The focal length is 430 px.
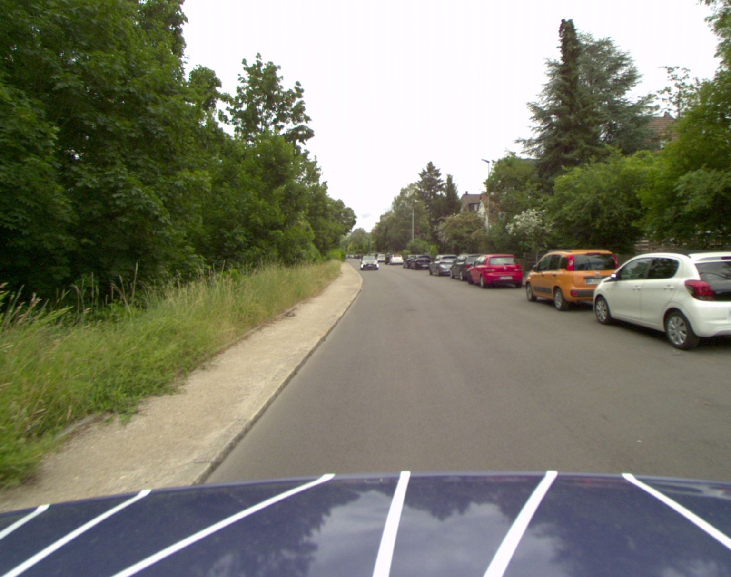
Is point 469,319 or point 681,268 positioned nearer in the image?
point 681,268

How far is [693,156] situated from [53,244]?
14.8 m

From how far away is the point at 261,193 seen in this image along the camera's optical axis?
67.8 ft

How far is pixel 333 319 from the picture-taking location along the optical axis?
11.0 meters

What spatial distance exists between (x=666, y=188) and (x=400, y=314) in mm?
8245

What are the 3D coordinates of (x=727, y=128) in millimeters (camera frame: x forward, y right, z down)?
(9298, 8682, -3817)

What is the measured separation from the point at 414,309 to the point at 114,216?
7705mm

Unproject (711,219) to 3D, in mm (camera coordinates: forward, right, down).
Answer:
(11039, 9642, -1885)

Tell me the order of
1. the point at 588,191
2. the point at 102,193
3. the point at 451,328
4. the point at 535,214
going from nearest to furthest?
the point at 451,328 < the point at 102,193 < the point at 588,191 < the point at 535,214

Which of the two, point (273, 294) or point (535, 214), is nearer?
point (273, 294)

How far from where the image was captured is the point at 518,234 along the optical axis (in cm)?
2422

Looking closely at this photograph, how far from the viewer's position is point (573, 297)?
9.81 metres

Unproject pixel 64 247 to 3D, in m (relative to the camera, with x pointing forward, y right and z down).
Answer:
(9.62, -6.16, -0.89)

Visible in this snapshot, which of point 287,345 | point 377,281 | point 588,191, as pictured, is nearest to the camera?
point 287,345

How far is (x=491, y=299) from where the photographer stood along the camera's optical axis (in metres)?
14.6

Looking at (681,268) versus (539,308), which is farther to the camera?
(539,308)

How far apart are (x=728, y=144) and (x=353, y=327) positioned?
10.2 metres

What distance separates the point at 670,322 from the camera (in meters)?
6.32

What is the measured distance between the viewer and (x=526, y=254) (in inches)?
885

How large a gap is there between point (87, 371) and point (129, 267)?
6.47 m

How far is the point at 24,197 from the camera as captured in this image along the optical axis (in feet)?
26.9

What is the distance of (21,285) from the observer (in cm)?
1043

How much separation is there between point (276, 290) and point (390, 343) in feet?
15.7
